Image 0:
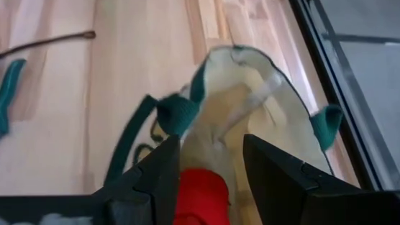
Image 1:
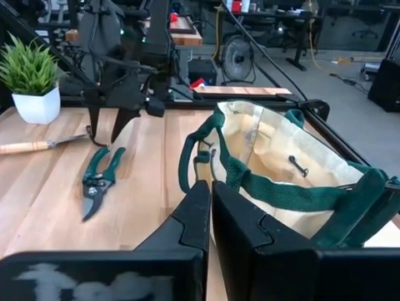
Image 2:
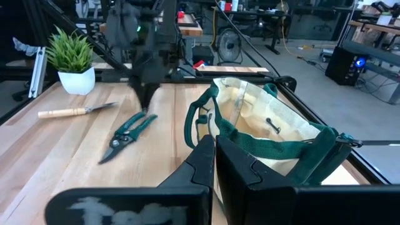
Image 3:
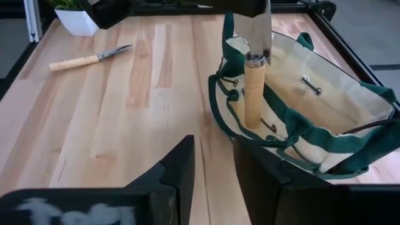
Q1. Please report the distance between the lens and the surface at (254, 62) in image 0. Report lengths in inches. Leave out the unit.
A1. 7

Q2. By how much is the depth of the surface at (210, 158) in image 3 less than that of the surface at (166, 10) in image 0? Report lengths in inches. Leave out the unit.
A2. 2

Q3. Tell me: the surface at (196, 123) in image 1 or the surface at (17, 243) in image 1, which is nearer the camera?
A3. surface at (17, 243) in image 1

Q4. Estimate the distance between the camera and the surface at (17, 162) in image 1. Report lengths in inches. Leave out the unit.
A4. 17

